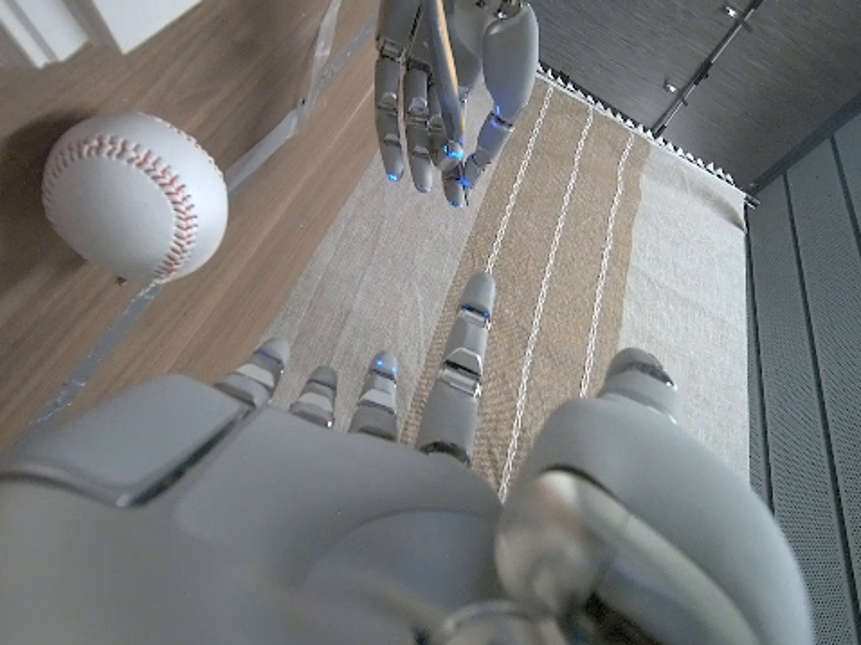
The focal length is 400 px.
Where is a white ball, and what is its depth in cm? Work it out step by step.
Location: (134, 197)
Edges: (100, 264), (172, 127)
Size in pixels = √((172 - 100)² + (264 - 127)²) = 155 px
Real size ≈ 6.4 cm
Distance = focal length × real size / size in pixels = 400 × 6.4 / 155 = 16.5 cm
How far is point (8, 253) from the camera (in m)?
0.180
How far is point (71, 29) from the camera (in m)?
0.142
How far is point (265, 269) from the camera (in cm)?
47.7
